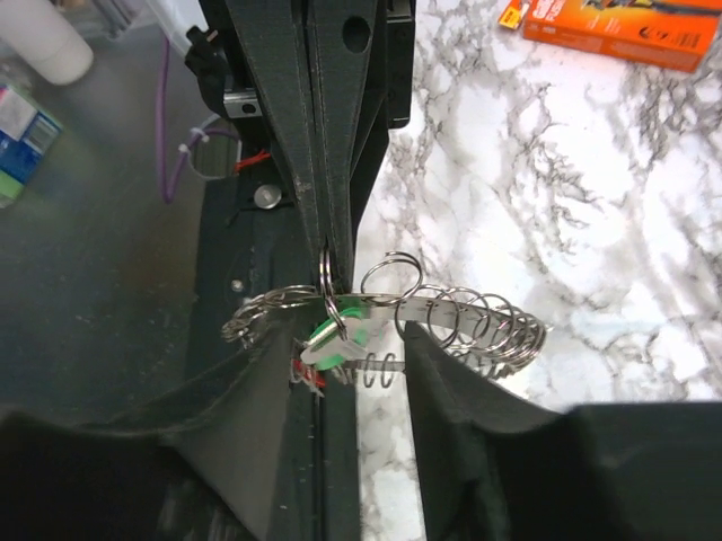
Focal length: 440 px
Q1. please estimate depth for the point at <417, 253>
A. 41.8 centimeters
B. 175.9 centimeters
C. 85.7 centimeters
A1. A.

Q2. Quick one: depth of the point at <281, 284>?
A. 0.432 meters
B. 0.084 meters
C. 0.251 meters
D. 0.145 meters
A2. A.

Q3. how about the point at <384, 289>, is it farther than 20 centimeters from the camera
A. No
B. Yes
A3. B.

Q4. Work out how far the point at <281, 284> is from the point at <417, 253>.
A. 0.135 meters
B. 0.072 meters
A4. A.

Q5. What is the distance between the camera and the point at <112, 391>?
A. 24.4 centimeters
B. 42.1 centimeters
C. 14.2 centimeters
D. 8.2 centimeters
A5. B.

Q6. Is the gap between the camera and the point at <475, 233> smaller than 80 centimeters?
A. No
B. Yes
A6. B.

